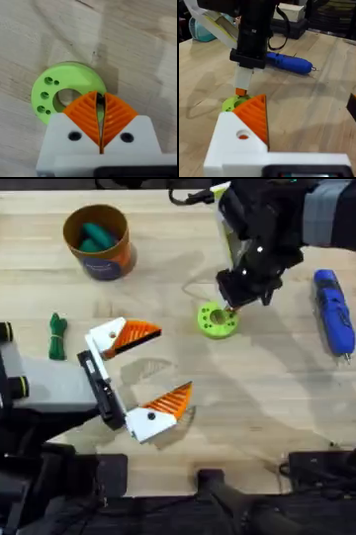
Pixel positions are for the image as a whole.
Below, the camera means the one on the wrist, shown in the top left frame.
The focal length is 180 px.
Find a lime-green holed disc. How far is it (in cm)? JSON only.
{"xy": [54, 91], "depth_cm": 20.2}
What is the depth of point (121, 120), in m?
0.157
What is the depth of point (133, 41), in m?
0.197
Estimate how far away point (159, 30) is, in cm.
19.1
